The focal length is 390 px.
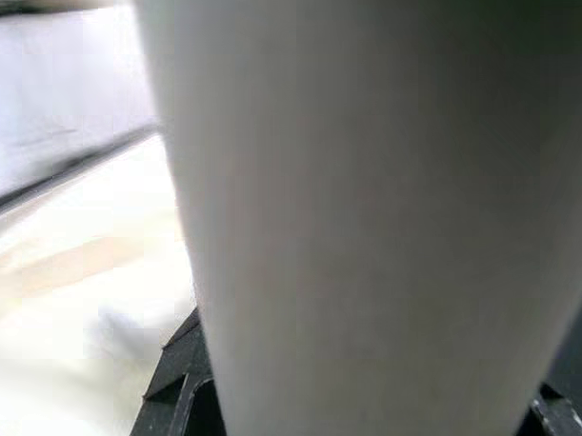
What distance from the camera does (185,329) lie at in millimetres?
81

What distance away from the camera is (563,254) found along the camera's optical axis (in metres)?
0.050

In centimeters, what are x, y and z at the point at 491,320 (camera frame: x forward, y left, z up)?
(5.2, -2.7, -1.4)

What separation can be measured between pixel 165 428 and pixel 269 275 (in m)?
0.029

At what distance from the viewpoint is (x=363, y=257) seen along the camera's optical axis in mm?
48

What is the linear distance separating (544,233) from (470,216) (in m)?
0.011

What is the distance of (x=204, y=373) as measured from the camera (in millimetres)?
64

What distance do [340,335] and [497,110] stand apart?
0.034 m

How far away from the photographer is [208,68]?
0.151 ft

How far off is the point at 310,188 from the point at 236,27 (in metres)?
0.020

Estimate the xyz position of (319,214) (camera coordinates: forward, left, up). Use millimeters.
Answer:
(47, -3, 0)

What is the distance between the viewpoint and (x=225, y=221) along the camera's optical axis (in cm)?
5.2

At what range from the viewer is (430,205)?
4.5 cm

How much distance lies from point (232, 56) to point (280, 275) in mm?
28

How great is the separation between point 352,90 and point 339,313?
0.028 m

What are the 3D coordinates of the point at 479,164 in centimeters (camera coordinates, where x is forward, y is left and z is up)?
(4.4, -2.2, 0.6)

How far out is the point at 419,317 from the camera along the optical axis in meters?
0.051

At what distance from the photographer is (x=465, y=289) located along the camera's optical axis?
4.9cm
